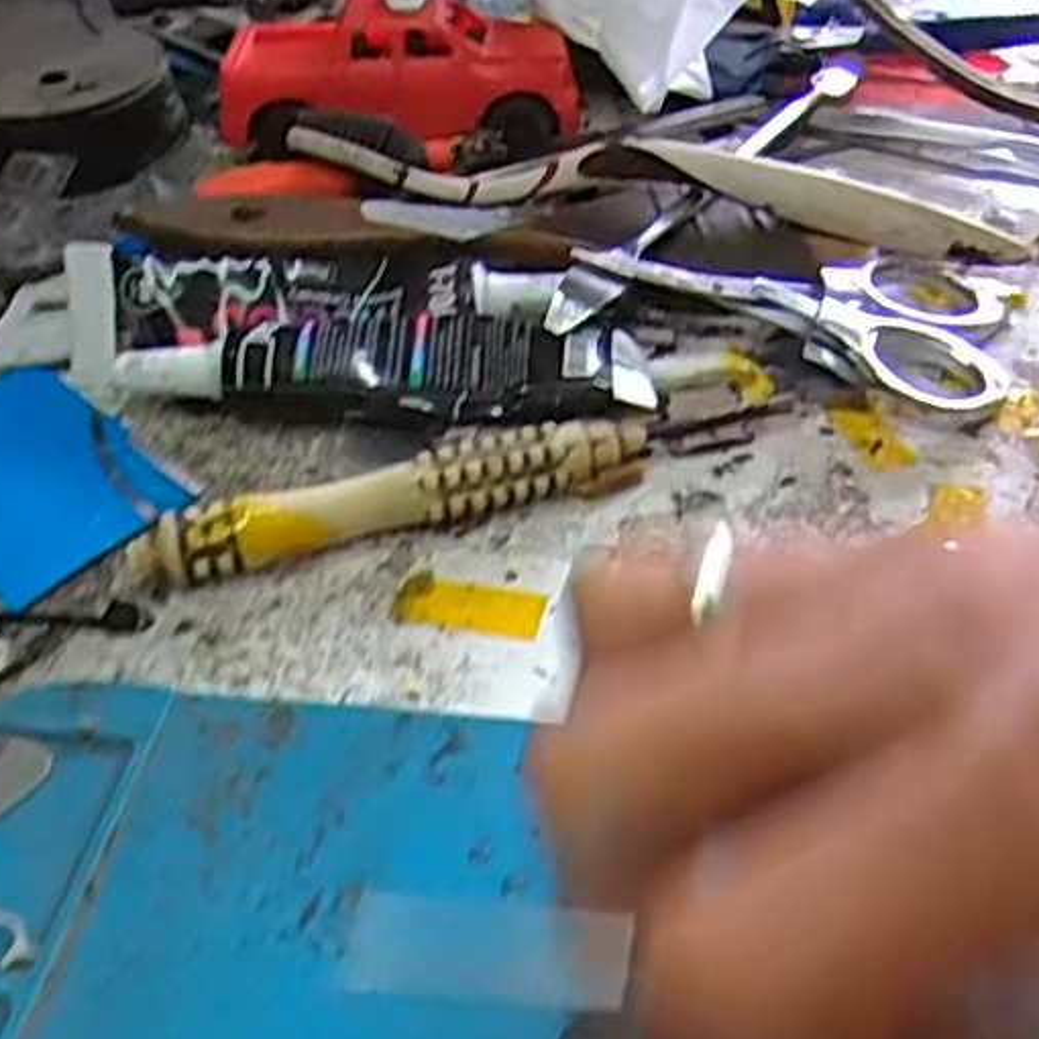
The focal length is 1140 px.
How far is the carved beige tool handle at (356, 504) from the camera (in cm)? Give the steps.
Edge pixels: (125, 558), (648, 434)
Actual size ≈ 9.9 cm
Size in pixels = √((648 − 125)² + (558 − 434)²) = 537 px
Distance from the camera = focal length × actual size ÷ size in pixels = 1140 × 9.9 ÷ 537 = 21.0 cm
